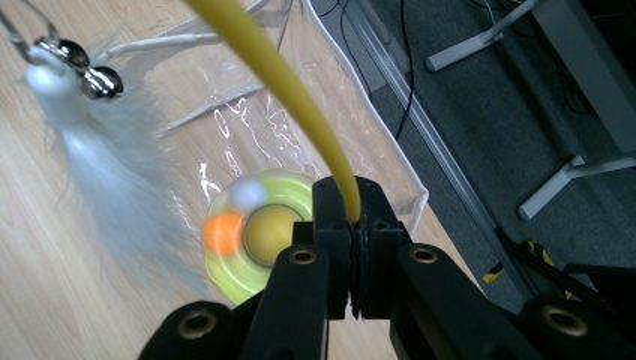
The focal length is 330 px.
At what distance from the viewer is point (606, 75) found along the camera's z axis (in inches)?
50.17

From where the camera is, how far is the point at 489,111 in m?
1.504

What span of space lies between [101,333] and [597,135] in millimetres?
2204

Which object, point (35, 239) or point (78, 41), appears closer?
point (35, 239)

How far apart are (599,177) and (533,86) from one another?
0.573 m

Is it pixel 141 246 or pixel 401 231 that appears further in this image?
pixel 141 246

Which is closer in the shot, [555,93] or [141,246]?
[141,246]

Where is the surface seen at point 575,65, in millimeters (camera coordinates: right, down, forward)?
(1078, -479, 1353)

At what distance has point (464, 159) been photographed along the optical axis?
4.623 feet

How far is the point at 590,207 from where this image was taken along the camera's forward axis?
157.8 cm

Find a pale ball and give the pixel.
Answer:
(245,194)

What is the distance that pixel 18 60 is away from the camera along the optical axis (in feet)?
1.262

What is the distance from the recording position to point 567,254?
148.3 centimetres

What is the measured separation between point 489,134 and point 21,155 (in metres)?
1.588

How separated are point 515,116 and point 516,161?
0.225 metres

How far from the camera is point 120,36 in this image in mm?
431

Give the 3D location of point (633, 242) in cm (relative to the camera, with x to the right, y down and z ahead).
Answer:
(157.8, 31.2, 161.9)

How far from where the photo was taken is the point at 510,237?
1.402 metres
